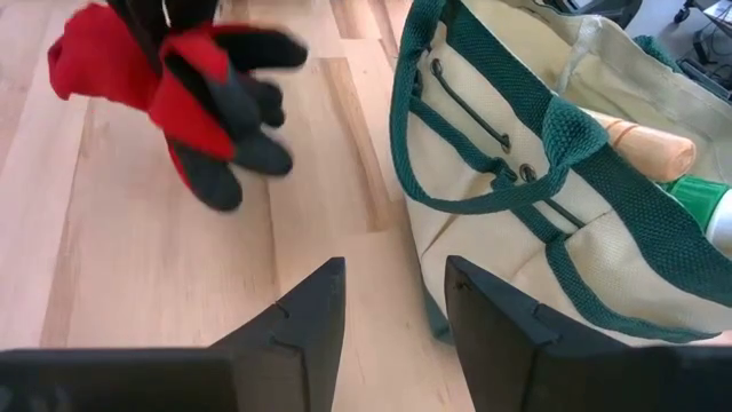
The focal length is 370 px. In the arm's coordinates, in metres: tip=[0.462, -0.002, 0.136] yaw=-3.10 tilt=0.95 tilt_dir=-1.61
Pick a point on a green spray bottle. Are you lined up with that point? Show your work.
Green spray bottle: pixel (715, 218)
Where the gripper would land, going straight down: (352, 366)
Offset right in the image ≈ 0.130 m
Offset up in the image ≈ 0.033 m
Image right, in the arm's axes = (cos(yaw), sin(yaw)) = (cos(-3.10), sin(-3.10)) = (-0.999, -0.042)
Image up, in the arm's axes = (-sin(yaw), cos(yaw)) = (0.042, -0.999)
Move = offset right × image right + offset up × image up = 0.130 × (-0.999, -0.042) + 0.033 × (0.042, -0.999) = (-0.128, -0.038) m
Goal = tip + move = (0.462, -0.002) + (-0.128, -0.038) = (0.334, -0.040) m
Distance to move = √((-0.128)² + (-0.038)²) = 0.134 m
Lined up (within 0.02 m)? 0.134 ≥ 0.02, so no
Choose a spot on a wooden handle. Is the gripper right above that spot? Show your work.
Wooden handle: pixel (646, 142)
Where the gripper would land, going straight down: (352, 366)
Offset right in the image ≈ 0.091 m
Offset up in the image ≈ 0.048 m
Image right, in the arm's axes = (cos(yaw), sin(yaw)) = (cos(-3.10), sin(-3.10)) = (-0.999, -0.042)
Image up, in the arm's axes = (-sin(yaw), cos(yaw)) = (0.042, -0.999)
Move = offset right × image right + offset up × image up = 0.091 × (-0.999, -0.042) + 0.048 × (0.042, -0.999) = (-0.089, -0.052) m
Goal = tip + move = (0.462, -0.002) + (-0.089, -0.052) = (0.373, -0.054) m
Distance to move = √((-0.089)² + (-0.052)²) = 0.103 m
Lined up (within 0.02 m)? 0.103 ≥ 0.02, so no
